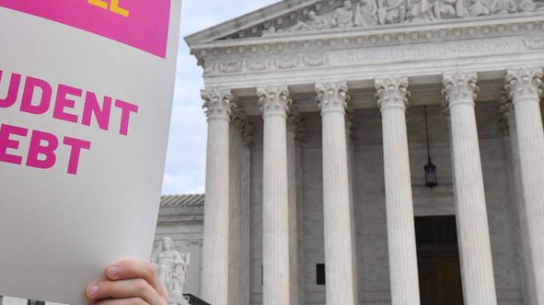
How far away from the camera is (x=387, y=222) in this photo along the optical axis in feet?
94.5

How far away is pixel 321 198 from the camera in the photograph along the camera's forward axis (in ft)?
115

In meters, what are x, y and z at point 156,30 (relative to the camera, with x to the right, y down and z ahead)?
(-0.48, -0.51, 2.85)

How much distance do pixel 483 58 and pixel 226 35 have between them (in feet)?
36.5

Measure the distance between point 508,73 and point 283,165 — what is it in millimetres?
10027

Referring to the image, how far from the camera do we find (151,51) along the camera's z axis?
9.17ft

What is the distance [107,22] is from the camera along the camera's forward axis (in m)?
2.68

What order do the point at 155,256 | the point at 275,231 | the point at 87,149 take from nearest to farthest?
the point at 87,149 → the point at 155,256 → the point at 275,231

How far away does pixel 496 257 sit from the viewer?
33.4m

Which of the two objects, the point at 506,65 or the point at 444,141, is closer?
the point at 506,65

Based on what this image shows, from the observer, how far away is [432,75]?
2988 centimetres

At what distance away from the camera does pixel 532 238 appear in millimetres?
27549

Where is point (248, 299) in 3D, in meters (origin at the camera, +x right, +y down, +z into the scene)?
(-1.13, 6.82, 32.78)

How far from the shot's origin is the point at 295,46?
3104 cm

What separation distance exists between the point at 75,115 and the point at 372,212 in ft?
109

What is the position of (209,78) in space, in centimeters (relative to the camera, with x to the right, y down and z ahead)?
(-283, -335, 3133)

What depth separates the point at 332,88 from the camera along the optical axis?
3036 centimetres

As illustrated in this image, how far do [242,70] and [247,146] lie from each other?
4.82m

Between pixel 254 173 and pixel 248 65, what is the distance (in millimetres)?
6064

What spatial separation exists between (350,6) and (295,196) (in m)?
9.37

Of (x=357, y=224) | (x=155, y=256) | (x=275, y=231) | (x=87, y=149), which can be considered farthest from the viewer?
(x=357, y=224)

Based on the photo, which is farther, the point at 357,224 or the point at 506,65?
the point at 357,224

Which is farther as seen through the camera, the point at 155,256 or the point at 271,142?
the point at 271,142
